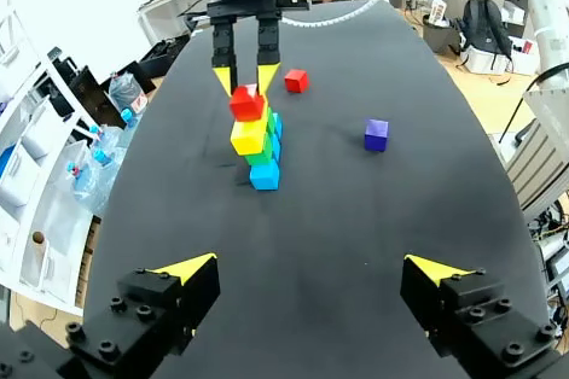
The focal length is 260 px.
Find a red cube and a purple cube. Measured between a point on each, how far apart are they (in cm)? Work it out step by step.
Red cube: at (247, 103), depth: about 26.3 cm
Purple cube: at (376, 135), depth: about 33.0 cm
Gap in the image plane: about 15.9 cm
Depth gap = 33.0 - 26.3 = 6.7 cm
Distance = sqrt(gap in the image plane^2 + depth gap^2) = sqrt(15.9^2 + 6.7^2) = 17.3 cm
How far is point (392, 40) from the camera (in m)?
0.532
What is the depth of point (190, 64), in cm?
61.4
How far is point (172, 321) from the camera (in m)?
0.061
